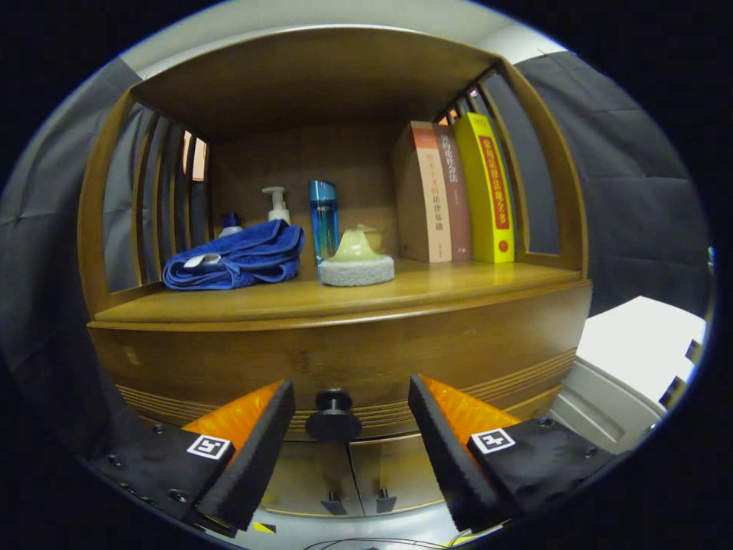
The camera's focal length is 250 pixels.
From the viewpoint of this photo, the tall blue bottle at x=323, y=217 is 48 centimeters away.
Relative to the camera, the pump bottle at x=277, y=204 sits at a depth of 48 centimeters.
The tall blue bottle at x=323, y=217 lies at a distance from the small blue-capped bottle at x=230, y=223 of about 20 centimeters.
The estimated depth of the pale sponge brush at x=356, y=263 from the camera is 24 centimeters.
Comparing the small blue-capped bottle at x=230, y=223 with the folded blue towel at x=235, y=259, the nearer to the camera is the folded blue towel.
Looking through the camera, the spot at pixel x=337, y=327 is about 17 centimeters away.
